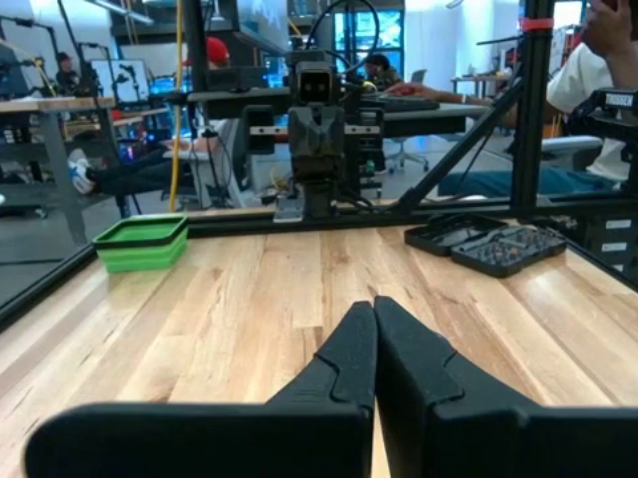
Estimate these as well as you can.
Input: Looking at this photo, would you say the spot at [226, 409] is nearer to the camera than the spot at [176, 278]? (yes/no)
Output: yes
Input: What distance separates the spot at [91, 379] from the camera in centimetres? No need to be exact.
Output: 42 centimeters
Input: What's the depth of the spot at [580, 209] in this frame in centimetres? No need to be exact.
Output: 77 centimeters
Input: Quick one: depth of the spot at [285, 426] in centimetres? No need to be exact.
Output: 3 centimeters
